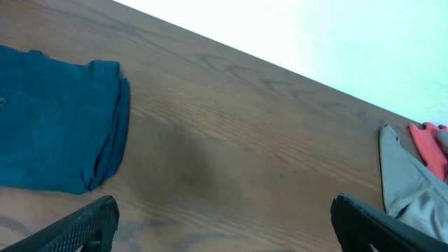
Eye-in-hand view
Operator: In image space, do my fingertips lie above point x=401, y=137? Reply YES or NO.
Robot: NO
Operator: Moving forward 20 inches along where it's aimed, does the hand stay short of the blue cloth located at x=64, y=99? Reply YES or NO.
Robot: NO
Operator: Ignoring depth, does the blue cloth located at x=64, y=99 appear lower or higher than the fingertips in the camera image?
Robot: higher
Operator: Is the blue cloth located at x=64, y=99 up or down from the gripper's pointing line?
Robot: down
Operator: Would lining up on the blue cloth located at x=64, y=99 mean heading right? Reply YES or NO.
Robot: NO
